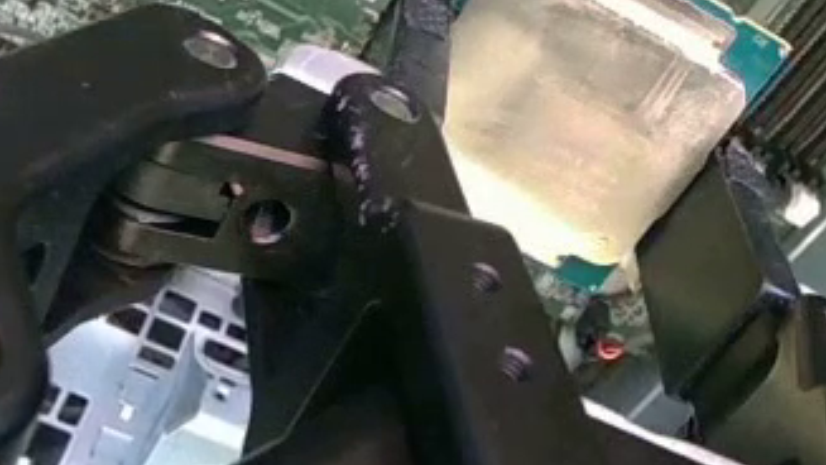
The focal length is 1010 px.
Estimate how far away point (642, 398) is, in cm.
33.9
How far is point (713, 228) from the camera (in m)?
0.140
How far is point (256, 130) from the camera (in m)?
0.107
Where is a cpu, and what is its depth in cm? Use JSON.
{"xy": [584, 104], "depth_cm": 14.2}
